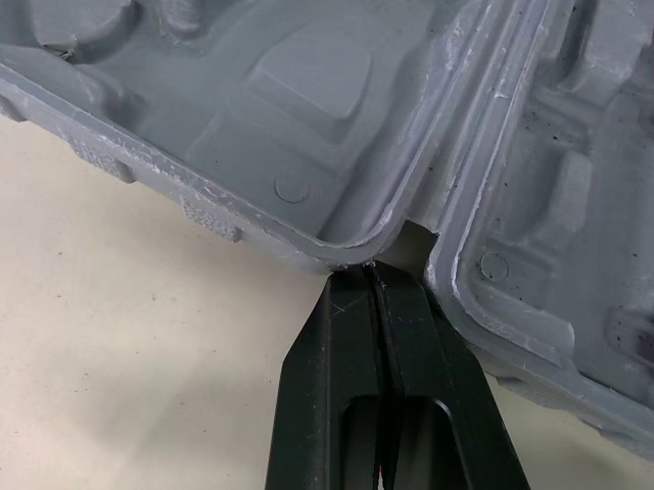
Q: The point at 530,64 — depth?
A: 105 millimeters.
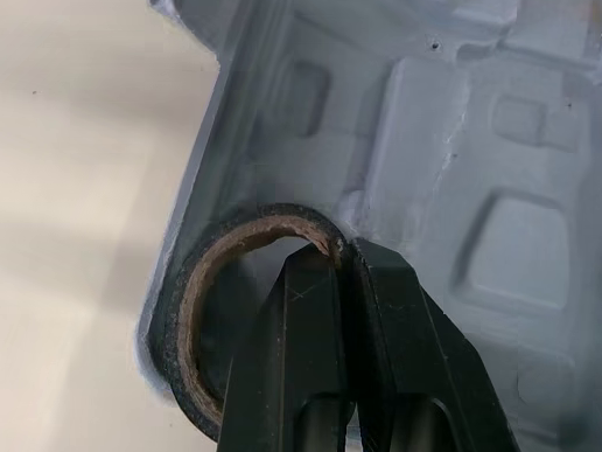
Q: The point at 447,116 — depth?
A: 120 millimeters.
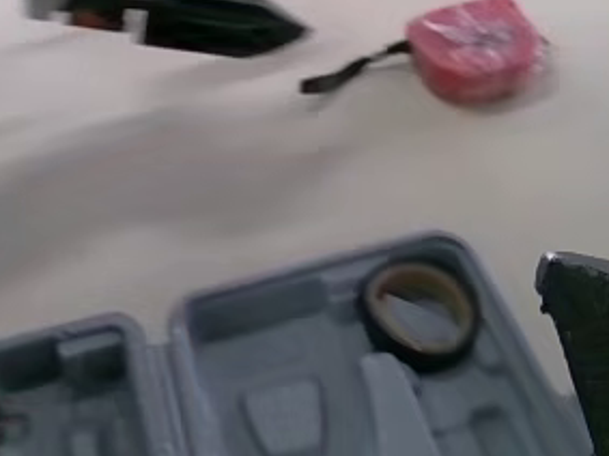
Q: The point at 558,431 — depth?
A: 288 millimeters.
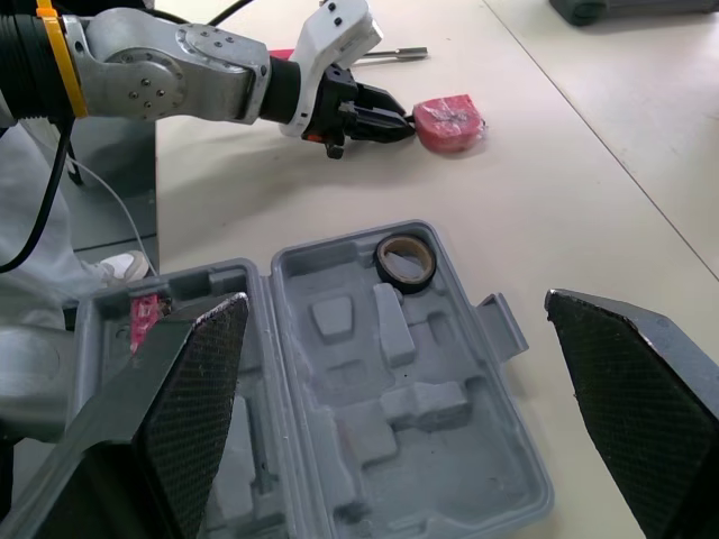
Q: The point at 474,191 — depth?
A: 365 millimeters.
